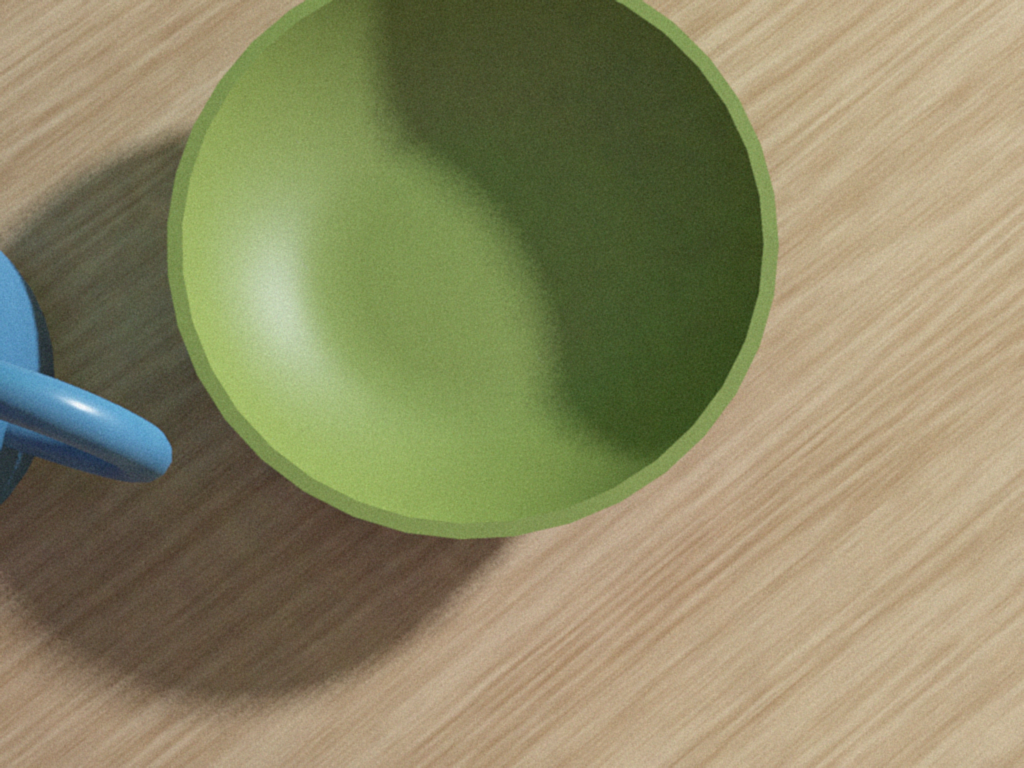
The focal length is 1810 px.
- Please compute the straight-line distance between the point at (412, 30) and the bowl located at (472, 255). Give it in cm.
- about 4.9 centimeters
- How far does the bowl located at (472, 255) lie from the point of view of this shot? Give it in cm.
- about 38.4 centimeters
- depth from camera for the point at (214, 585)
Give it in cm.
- about 37.3 centimeters
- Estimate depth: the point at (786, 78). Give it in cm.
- about 39.7 centimeters
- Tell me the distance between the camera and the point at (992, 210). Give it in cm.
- about 39.0 centimeters
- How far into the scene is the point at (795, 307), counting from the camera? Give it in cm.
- about 38.6 centimeters
